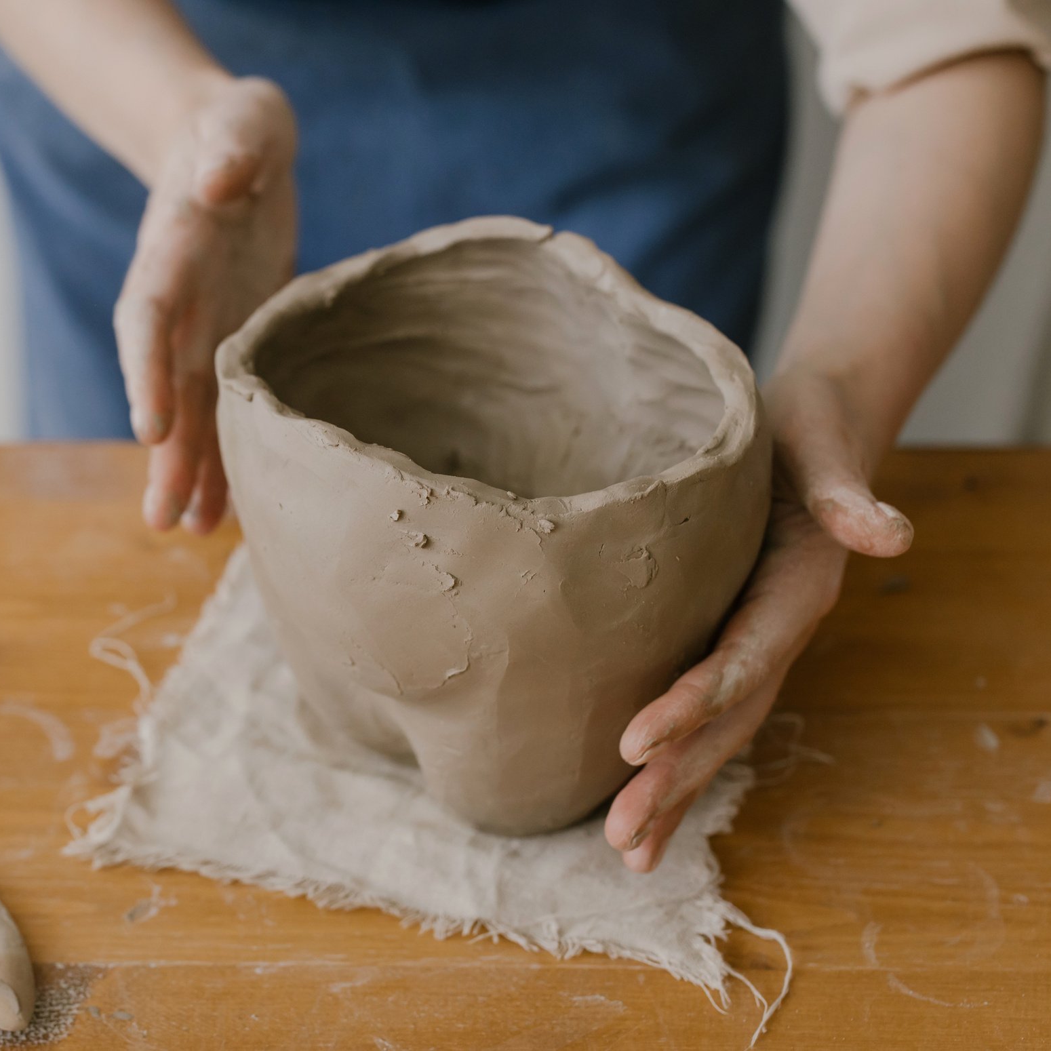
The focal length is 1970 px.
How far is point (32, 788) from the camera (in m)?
0.706
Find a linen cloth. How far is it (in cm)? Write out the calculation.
Location: (380, 820)
Edges: (141, 738), (790, 959)
Apparent size = √((790 - 141)² + (959 - 738)²) = 686 px
Physical size ≈ 23.9 cm
Distance = focal length × physical size / apparent size = 1970 × 23.9 / 686 = 68.6 cm
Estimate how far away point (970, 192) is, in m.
0.777
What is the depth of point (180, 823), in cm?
69.0
